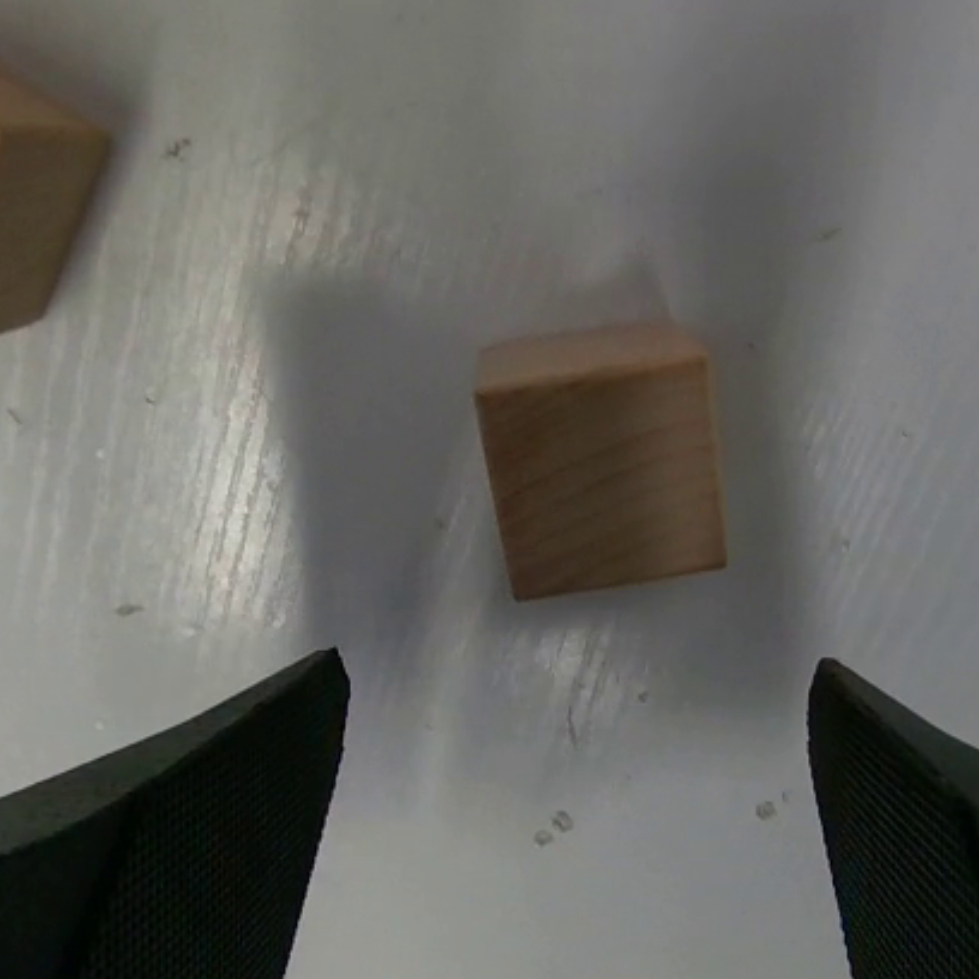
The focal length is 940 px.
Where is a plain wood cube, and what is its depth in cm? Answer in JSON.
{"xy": [598, 430], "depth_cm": 11.7}
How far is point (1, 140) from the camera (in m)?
0.10
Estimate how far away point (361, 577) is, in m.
0.15
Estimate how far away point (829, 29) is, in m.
0.13
